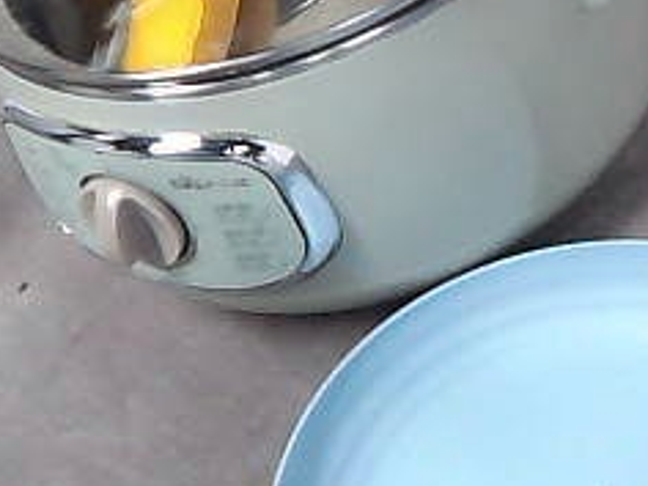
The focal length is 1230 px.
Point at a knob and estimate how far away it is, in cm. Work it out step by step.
Position in the image: (133, 223)
Edges: (80, 200), (186, 253)
Apparent size = sqrt((186 - 80)^2 + (253 - 200)^2) = 119 px
Actual size ≈ 4.0 cm
Distance from the camera = focal length * actual size / apparent size = 1230 * 4.0 / 119 = 41.3 cm
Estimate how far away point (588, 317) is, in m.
0.406
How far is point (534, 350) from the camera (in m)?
0.411
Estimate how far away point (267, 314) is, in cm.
46.9
